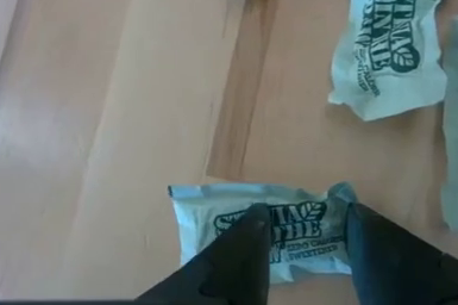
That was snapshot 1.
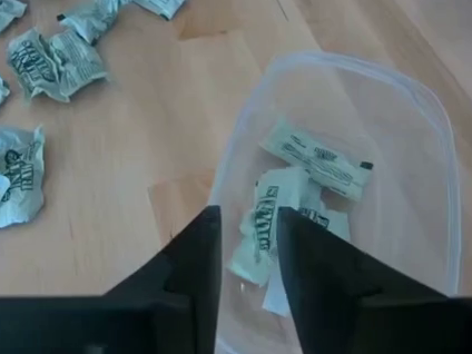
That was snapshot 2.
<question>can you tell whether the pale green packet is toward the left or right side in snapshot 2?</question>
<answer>left</answer>
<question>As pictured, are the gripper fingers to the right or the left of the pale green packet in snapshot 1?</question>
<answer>left</answer>
